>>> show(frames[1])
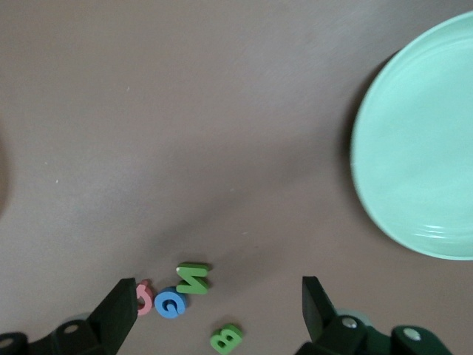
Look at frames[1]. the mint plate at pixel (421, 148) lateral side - Right
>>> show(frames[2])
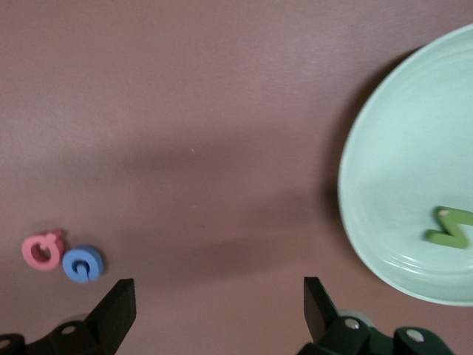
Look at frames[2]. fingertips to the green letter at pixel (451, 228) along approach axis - 57 mm
